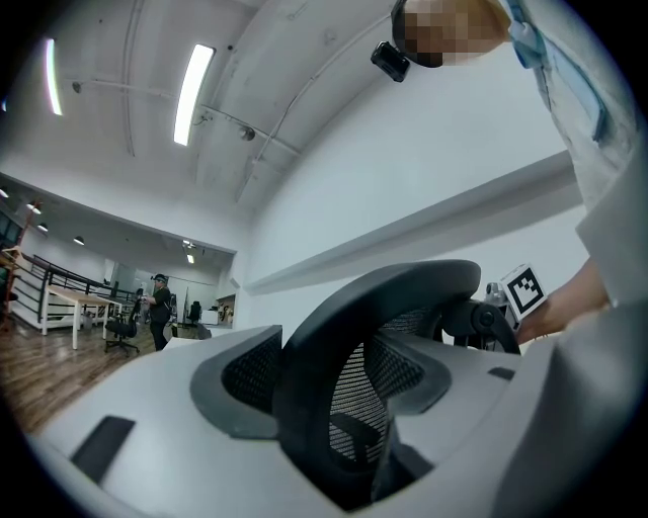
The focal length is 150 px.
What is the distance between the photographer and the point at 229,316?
3190 mm

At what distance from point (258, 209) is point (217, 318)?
2250 millimetres

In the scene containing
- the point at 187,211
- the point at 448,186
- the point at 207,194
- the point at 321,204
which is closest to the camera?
the point at 448,186

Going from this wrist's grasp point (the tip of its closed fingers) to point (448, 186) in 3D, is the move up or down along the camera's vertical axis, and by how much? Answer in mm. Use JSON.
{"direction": "up", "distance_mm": 340}

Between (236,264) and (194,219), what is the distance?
1143mm

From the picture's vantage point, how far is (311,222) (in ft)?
3.924

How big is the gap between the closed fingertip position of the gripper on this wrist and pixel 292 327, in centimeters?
139.1

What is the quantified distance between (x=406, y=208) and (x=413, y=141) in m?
0.439

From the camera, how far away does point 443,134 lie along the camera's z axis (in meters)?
0.517

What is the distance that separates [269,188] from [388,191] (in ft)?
7.835

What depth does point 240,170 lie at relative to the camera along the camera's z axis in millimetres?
2286

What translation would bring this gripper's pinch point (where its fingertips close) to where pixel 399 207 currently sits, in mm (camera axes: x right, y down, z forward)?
(337, -280, 539)

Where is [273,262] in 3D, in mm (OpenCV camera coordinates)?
(-534, 59, 1559)

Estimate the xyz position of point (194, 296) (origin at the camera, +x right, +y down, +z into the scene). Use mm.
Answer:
(-5403, 1673, 5140)

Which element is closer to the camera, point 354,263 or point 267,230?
point 354,263

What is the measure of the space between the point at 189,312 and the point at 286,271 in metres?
6.805

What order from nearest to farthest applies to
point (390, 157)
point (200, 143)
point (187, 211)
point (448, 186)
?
point (448, 186), point (390, 157), point (200, 143), point (187, 211)

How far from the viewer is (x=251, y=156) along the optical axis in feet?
6.627

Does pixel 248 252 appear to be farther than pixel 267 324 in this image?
Yes

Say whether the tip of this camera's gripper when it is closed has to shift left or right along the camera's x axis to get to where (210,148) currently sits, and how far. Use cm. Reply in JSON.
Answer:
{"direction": "left", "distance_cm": 178.2}

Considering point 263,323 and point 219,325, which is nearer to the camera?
point 263,323

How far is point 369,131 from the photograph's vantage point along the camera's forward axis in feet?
3.087

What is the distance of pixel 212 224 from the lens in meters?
2.417

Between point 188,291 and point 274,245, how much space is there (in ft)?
20.490

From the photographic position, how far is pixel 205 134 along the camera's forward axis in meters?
1.492

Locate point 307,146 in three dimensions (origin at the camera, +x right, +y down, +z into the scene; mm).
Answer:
(-237, -1504, 1801)

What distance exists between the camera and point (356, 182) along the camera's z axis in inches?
35.84
